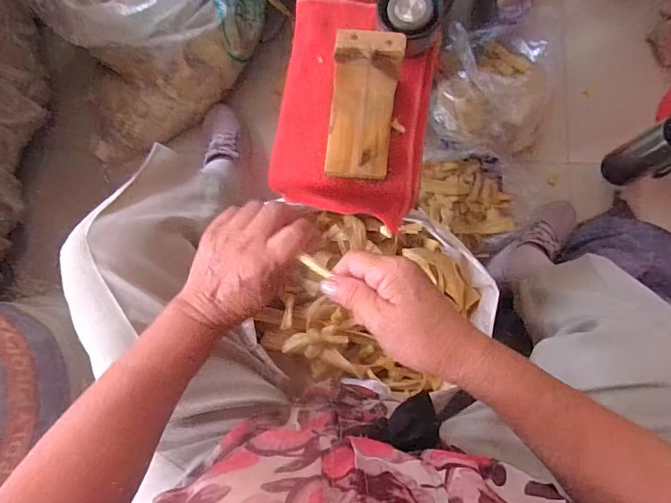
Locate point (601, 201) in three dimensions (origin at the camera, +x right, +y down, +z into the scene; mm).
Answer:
(511, -97, 818)

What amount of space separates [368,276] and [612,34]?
881 millimetres

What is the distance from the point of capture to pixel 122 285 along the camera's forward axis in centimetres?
42.4

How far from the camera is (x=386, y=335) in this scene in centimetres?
28.7

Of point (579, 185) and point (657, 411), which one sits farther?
point (579, 185)

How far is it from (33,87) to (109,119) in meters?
0.17

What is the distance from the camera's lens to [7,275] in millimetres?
824

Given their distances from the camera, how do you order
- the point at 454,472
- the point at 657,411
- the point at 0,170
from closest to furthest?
the point at 454,472 → the point at 657,411 → the point at 0,170

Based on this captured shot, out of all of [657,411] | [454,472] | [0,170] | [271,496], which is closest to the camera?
[271,496]

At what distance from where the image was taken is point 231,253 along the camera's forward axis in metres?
0.35

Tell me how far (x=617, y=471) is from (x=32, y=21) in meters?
1.11

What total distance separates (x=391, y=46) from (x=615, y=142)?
27.88 inches

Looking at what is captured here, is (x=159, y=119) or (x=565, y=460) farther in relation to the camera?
(x=159, y=119)

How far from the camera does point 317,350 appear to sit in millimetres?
543

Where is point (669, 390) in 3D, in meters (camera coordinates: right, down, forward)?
(0.297, 0.124, 0.378)

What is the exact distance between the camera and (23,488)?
27.8cm

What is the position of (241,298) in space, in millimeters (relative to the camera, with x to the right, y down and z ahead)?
(-78, 39, 353)

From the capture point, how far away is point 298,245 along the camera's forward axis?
34.4 centimetres

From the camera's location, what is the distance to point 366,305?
0.30 metres

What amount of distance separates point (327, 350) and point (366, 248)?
0.14 m

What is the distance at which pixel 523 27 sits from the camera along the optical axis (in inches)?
30.03

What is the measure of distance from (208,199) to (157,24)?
1.033ft

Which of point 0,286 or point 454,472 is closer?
point 454,472
